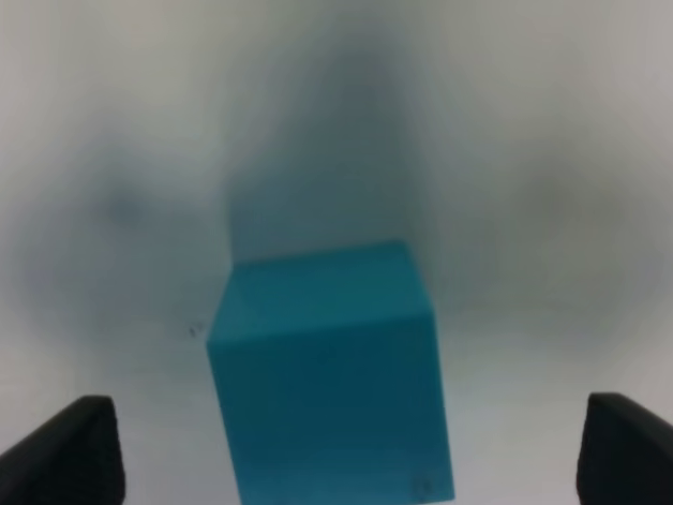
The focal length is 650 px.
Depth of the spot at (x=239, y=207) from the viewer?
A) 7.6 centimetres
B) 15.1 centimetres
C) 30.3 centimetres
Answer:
B
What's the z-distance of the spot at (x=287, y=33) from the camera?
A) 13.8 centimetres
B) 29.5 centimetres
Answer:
A
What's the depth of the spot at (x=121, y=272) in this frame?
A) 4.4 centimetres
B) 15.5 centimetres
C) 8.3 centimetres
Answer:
B
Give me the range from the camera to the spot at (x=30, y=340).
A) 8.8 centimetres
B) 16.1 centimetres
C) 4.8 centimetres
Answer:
B
